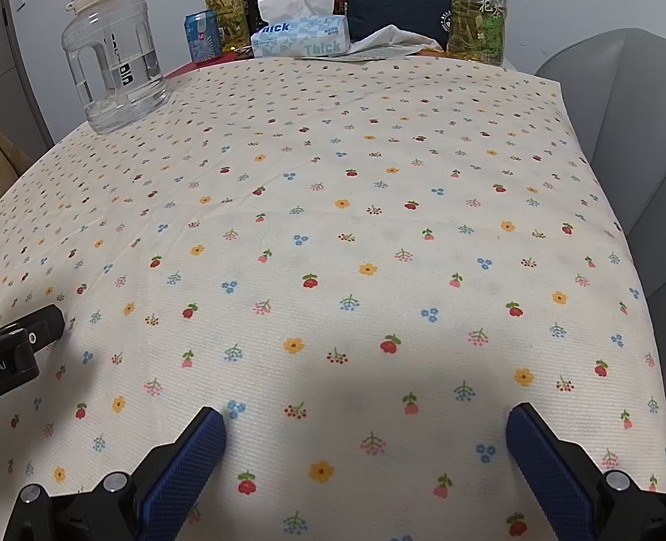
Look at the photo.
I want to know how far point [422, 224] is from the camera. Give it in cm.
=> 17.4cm
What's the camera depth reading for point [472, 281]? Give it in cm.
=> 14.6cm
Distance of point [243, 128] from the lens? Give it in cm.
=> 28.0cm
